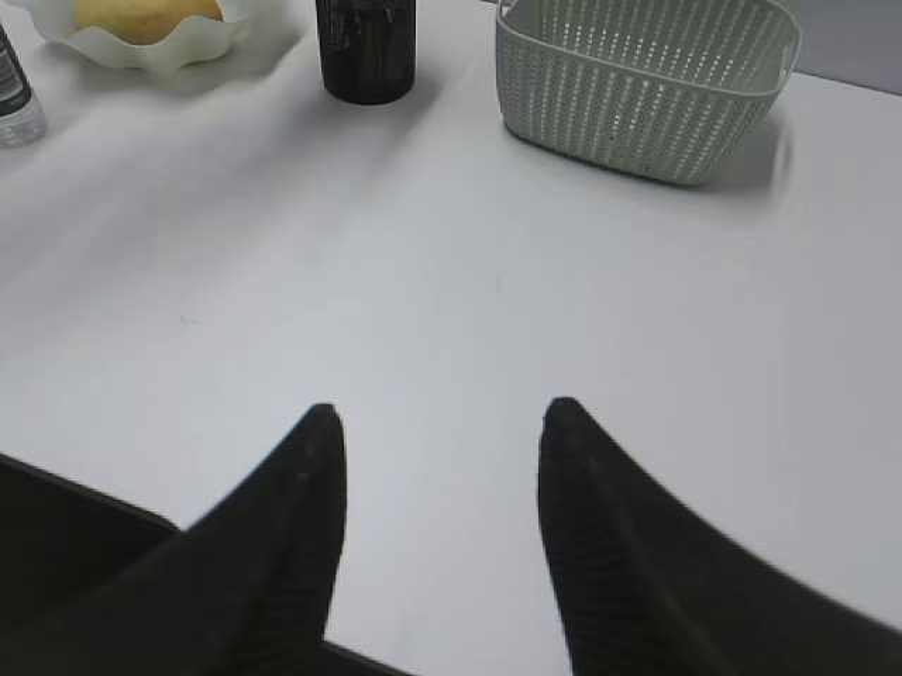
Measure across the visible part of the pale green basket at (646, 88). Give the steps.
Physical size: about 18.5 cm
Opposite edges: (498, 92), (778, 92)
Size in pixels = 778 - 498 = 280 px
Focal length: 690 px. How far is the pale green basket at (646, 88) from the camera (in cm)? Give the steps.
Depth = focal length * physical size / size in pixels = 690 * 18.5 / 280 = 45.6 cm
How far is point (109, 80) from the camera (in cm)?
54.0
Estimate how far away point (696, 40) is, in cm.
53.8
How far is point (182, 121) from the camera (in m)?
0.52
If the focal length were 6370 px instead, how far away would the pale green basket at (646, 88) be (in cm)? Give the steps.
Depth = focal length * physical size / size in pixels = 6370 * 18.5 / 280 = 420.9 cm
